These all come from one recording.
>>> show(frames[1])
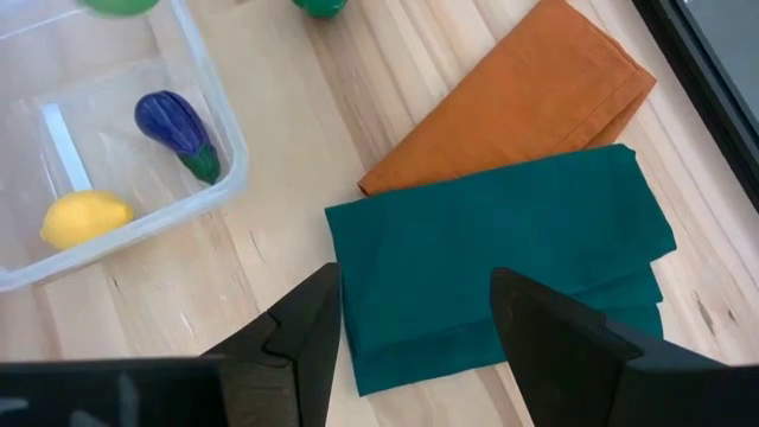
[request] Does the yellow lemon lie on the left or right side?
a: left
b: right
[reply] a: left
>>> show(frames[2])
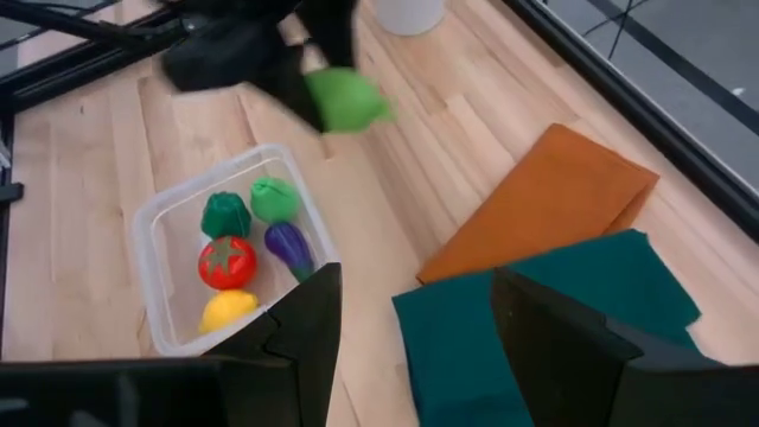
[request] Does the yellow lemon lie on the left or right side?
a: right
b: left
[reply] b: left
